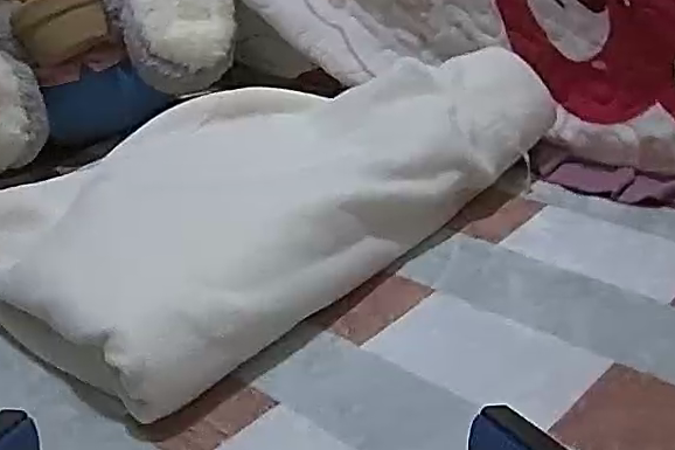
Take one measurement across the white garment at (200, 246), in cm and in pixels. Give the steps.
Actual size ≈ 42.7 cm
Edge pixels: (14, 335), (544, 85)
Size in pixels = sqrt((544 - 14)^2 + (335 - 85)^2) = 586 px
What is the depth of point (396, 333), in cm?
52.7
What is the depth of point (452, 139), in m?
0.602
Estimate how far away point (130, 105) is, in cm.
88.4
